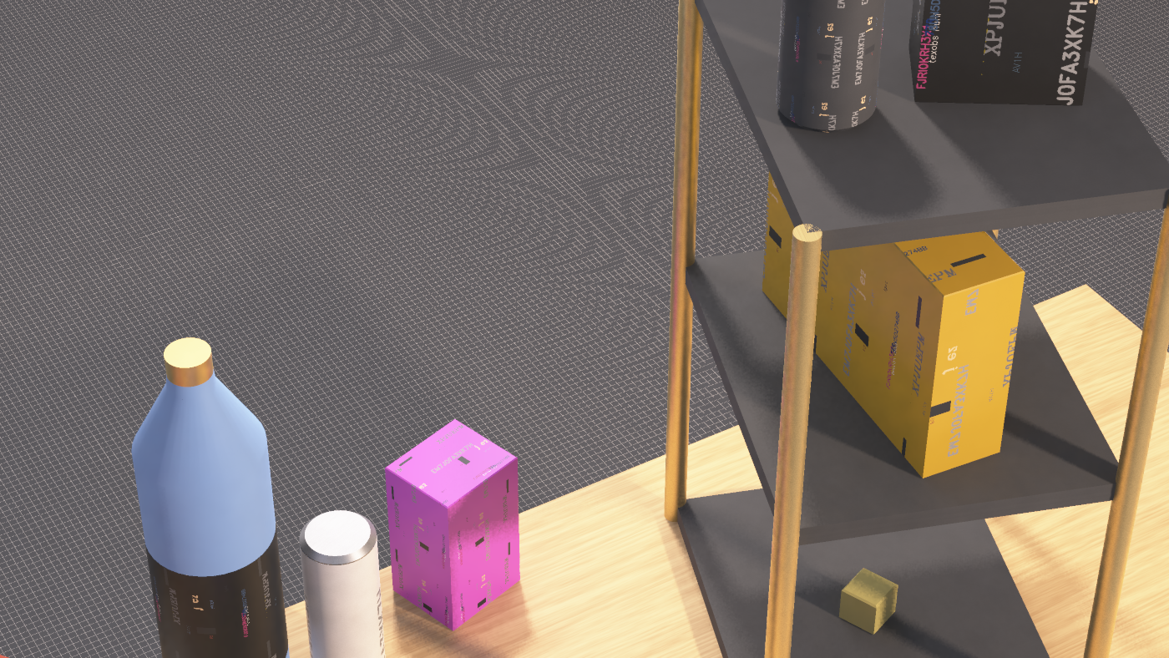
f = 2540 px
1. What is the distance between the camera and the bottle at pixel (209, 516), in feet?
5.4 feet
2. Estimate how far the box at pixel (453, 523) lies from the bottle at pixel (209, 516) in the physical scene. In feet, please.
0.7 feet
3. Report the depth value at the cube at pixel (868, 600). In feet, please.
6.0 feet
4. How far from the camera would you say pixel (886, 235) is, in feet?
4.7 feet
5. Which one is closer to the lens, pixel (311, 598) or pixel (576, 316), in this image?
pixel (311, 598)
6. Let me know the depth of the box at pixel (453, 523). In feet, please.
5.9 feet
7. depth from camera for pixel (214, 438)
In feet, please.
5.3 feet
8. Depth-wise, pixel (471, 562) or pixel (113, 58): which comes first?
pixel (471, 562)
